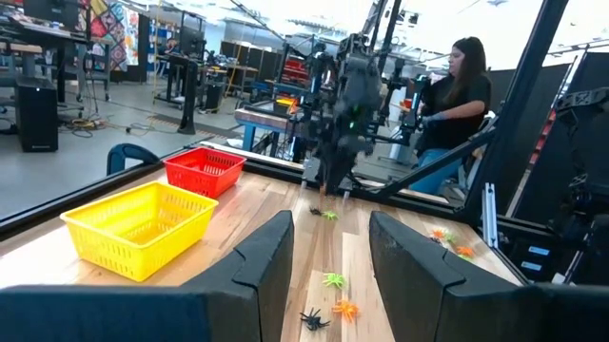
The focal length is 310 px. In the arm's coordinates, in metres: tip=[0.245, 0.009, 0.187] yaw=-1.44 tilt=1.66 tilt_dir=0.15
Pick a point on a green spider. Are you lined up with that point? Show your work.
Green spider: at (332, 279)
Spot straight below the gripper: below the picture
Error right in the picture ≈ 0.065 m
Error up in the picture ≈ 0.274 m
Picture right, in the arm's axes = (cos(yaw), sin(yaw)) = (cos(-1.44), sin(-1.44)) = (0.130, -0.991)
Picture up, in the arm's axes = (-sin(yaw), cos(yaw)) = (0.991, 0.130)
Move = error right × picture right + error up × picture up = 0.065 × (0.130, -0.991) + 0.274 × (0.991, 0.130) = (0.280, -0.029) m
Target = tip + move = (0.245, 0.009) + (0.280, -0.029) = (0.525, -0.020) m
Distance to move = √(0.280² + (-0.029)²) = 0.281 m
Lined up (within 0.02 m)? 0.281 ≥ 0.02, so no
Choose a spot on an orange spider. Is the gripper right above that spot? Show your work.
Orange spider: at (344, 309)
Spot straight below the gripper: below the picture
Error right in the picture ≈ 0.076 m
Error up in the picture ≈ 0.219 m
Picture right, in the arm's axes = (cos(yaw), sin(yaw)) = (cos(-1.44), sin(-1.44)) = (0.130, -0.991)
Picture up, in the arm's axes = (-sin(yaw), cos(yaw)) = (0.991, 0.130)
Move = error right × picture right + error up × picture up = 0.076 × (0.130, -0.991) + 0.219 × (0.991, 0.130) = (0.227, -0.047) m
Target = tip + move = (0.245, 0.009) + (0.227, -0.047) = (0.472, -0.038) m
Distance to move = √(0.227² + (-0.047)²) = 0.232 m
Lined up (within 0.02 m)? 0.232 ≥ 0.02, so no
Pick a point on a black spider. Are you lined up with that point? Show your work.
Black spider: at (312, 318)
Spot straight below the gripper: below the picture
Error right in the picture ≈ 0.035 m
Error up in the picture ≈ 0.193 m
Picture right, in the arm's axes = (cos(yaw), sin(yaw)) = (cos(-1.44), sin(-1.44)) = (0.130, -0.991)
Picture up, in the arm's axes = (-sin(yaw), cos(yaw)) = (0.991, 0.130)
Move = error right × picture right + error up × picture up = 0.035 × (0.130, -0.991) + 0.193 × (0.991, 0.130) = (0.196, -0.010) m
Target = tip + move = (0.245, 0.009) + (0.196, -0.010) = (0.441, -0.001) m
Distance to move = √(0.196² + (-0.010)²) = 0.196 m
Lined up (within 0.02 m)? 0.196 ≥ 0.02, so no
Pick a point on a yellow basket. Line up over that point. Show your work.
Yellow basket: at (138, 228)
Spot straight below the gripper: below the picture
Error right in the picture ≈ -0.217 m
Error up in the picture ≈ 0.299 m
Picture right, in the arm's axes = (cos(yaw), sin(yaw)) = (cos(-1.44), sin(-1.44)) = (0.130, -0.991)
Picture up, in the arm's axes = (-sin(yaw), cos(yaw)) = (0.991, 0.130)
Move = error right × picture right + error up × picture up = -0.217 × (0.130, -0.991) + 0.299 × (0.991, 0.130) = (0.268, 0.254) m
Target = tip + move = (0.245, 0.009) + (0.268, 0.254) = (0.513, 0.263) m
Distance to move = √(0.268² + 0.254²) = 0.369 m
Already lined up (within 0.02 m)? 0.369 ≥ 0.02, so no
